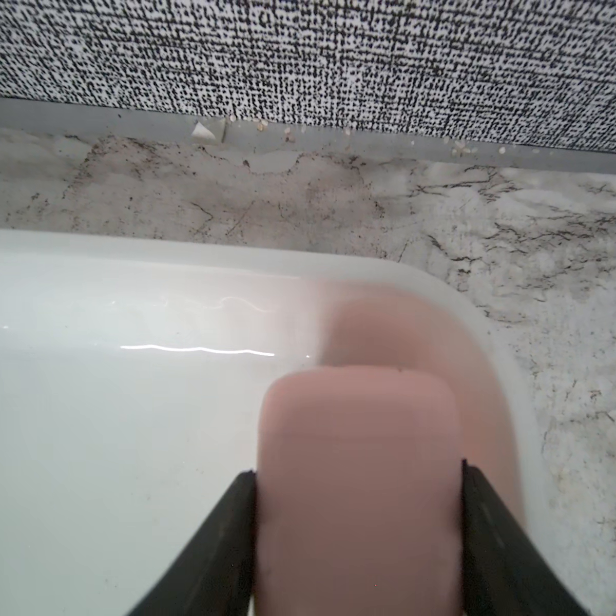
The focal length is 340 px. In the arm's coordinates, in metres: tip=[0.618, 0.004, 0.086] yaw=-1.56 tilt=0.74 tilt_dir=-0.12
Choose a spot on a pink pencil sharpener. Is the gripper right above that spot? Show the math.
Pink pencil sharpener: at (358, 416)
Where the gripper would land: (355, 495)
Offset right in the picture ~ -0.002 m
Offset up in the picture ~ 0.020 m
Picture right, in the arm's axes = (cos(yaw), sin(yaw)) = (cos(-1.56), sin(-1.56)) = (0.011, -1.000)
Picture up, in the arm's axes = (-sin(yaw), cos(yaw)) = (1.000, 0.011)
Move = offset right * picture right + offset up * picture up = -0.002 * (0.011, -1.000) + 0.020 * (1.000, 0.011) = (0.020, 0.002) m
New position = tip + move = (0.618, 0.004) + (0.020, 0.002) = (0.638, 0.006) m
Length of the move = sqrt(0.020**2 + 0.002**2) = 0.02010 m
Lined up (within 0.02 m)? 0.02010 >= 0.02, so no
